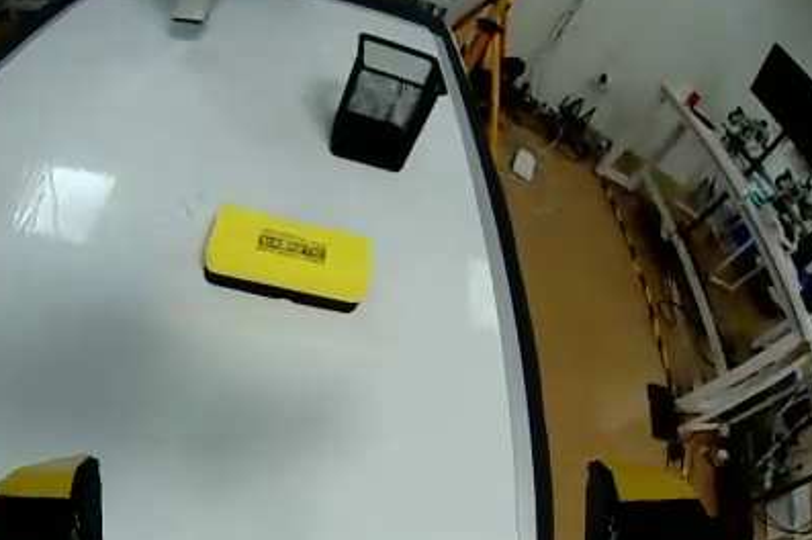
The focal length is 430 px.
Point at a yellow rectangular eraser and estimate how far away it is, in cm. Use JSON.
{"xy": [262, 254], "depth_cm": 27.8}
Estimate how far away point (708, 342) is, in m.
1.746
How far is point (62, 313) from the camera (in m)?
0.238
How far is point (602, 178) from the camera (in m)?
2.247
